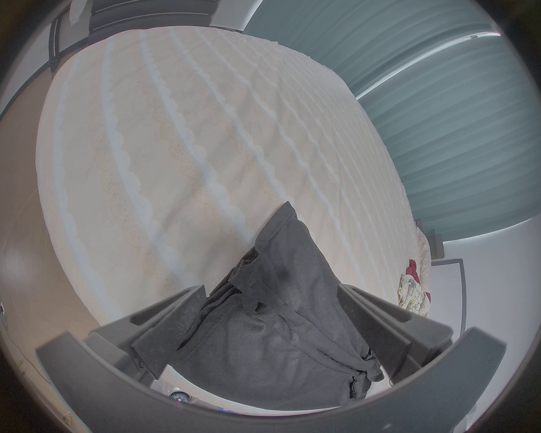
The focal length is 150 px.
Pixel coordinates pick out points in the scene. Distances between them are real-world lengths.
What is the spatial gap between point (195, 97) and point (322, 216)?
0.273 m

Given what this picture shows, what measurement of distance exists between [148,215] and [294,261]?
165 mm

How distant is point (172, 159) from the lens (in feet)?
0.436

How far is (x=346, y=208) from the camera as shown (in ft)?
0.968

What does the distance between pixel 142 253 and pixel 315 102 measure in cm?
50.6

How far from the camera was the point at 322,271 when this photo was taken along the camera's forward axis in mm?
200

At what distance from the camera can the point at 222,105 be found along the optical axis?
18.1cm

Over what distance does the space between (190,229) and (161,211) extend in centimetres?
3.3

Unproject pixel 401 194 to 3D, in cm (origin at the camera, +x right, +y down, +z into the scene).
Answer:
(89.6, -14.9, 77.4)

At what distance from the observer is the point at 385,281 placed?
0.361 meters

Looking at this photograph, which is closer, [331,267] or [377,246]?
[331,267]

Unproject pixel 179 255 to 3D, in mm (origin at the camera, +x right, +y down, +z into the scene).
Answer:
(-84, 36, 121)

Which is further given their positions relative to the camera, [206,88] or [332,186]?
[332,186]

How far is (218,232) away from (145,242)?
7.1cm

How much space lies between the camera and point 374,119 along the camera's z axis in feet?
3.198

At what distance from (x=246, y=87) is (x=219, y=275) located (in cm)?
31.1

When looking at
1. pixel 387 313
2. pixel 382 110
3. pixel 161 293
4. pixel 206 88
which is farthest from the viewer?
pixel 382 110

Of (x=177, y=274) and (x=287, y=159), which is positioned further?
(x=287, y=159)

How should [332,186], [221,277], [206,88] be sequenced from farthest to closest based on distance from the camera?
[332,186] > [206,88] > [221,277]

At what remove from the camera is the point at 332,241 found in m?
0.246

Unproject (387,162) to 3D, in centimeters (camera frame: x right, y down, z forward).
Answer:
(72.0, -32.9, 71.2)

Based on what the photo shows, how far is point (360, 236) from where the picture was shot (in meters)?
0.310

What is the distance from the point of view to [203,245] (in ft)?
0.442
